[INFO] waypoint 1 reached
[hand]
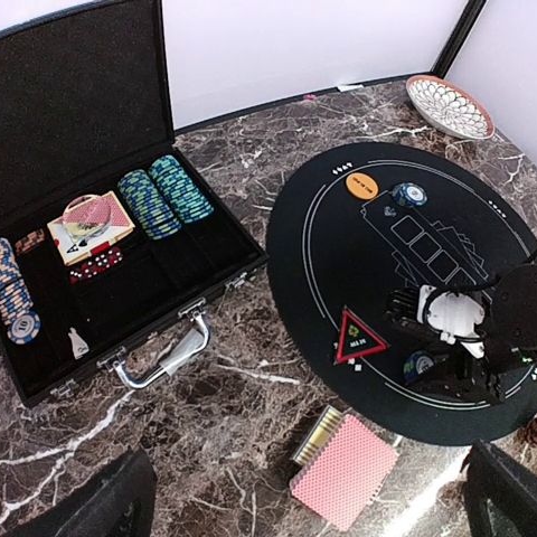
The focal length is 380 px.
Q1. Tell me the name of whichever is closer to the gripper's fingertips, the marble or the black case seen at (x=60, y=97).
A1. The marble.

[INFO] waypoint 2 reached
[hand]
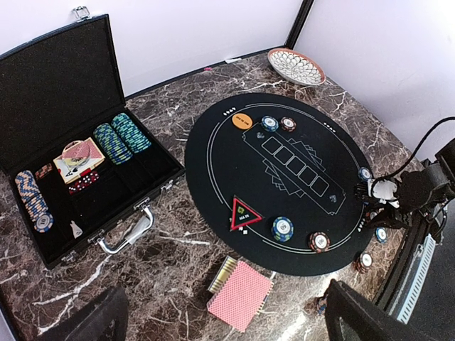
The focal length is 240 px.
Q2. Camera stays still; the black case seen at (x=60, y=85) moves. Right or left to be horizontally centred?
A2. Right.

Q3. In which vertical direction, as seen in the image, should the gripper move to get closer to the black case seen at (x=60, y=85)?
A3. Up.

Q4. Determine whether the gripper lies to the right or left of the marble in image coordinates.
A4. Right.

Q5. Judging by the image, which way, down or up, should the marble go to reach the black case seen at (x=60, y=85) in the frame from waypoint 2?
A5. Up.

